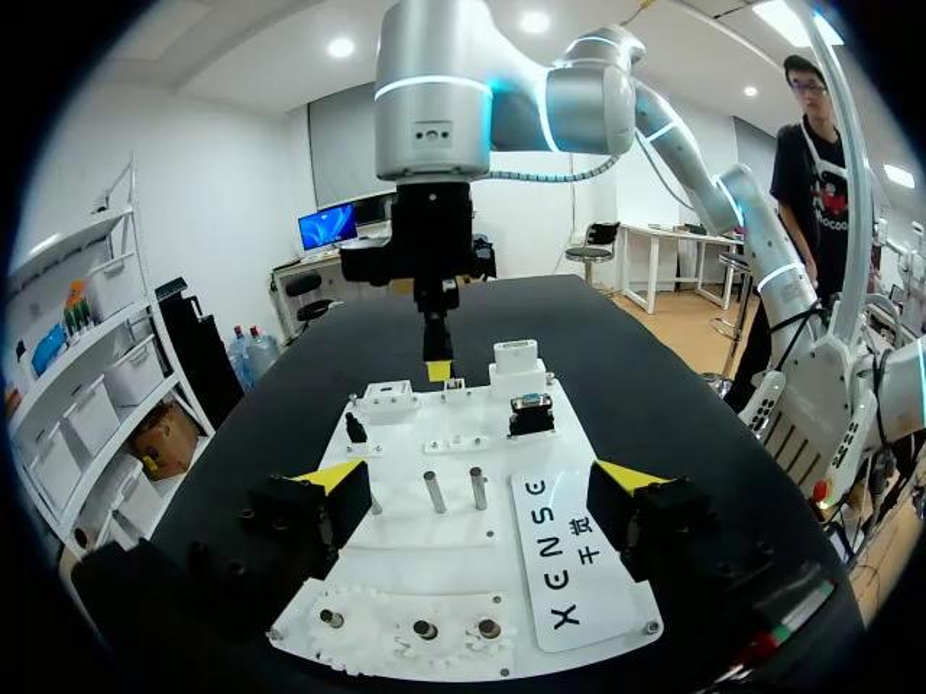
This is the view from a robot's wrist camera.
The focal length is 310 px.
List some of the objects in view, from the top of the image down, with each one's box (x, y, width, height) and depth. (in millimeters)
1. computer monitor: [298, 204, 59, 48], 2552 mm
2. black stool: [564, 223, 55, 62], 2185 mm
3. white desk: [619, 224, 125, 90], 2294 mm
4. black stool: [285, 272, 48, 62], 1985 mm
5. metal peg: [469, 467, 19, 43], 186 mm

